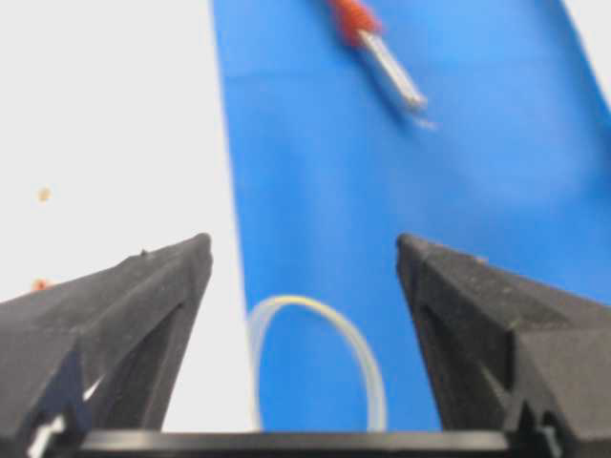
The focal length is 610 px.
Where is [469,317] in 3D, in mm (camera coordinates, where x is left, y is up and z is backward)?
(-28, -15, -97)

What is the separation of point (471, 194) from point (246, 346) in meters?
0.184

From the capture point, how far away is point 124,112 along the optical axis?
0.424 metres

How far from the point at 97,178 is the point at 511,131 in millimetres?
292

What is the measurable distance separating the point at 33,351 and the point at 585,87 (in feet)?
1.584

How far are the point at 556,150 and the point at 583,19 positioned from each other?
14.2 centimetres

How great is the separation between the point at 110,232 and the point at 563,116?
1.098 ft

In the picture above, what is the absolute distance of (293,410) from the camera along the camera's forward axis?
0.347m

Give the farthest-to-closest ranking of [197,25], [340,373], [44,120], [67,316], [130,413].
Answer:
[197,25], [44,120], [340,373], [130,413], [67,316]

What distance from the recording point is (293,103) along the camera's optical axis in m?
0.442

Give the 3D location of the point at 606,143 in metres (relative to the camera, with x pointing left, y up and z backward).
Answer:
(-0.228, 0.060, -0.442)

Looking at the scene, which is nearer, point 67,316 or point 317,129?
point 67,316

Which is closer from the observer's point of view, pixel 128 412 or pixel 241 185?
pixel 128 412

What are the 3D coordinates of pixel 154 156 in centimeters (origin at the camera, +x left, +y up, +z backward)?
(9.5, 4.6, -41.3)

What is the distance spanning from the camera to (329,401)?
0.351 metres

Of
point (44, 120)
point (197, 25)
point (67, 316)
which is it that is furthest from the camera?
point (197, 25)

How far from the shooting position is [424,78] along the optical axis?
1.505 ft

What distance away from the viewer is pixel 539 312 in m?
0.087

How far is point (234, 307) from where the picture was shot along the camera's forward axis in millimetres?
368

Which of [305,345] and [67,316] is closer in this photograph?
[67,316]

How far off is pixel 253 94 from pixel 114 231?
14.3 cm

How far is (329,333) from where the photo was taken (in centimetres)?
36.8

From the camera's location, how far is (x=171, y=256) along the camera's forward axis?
0.407ft
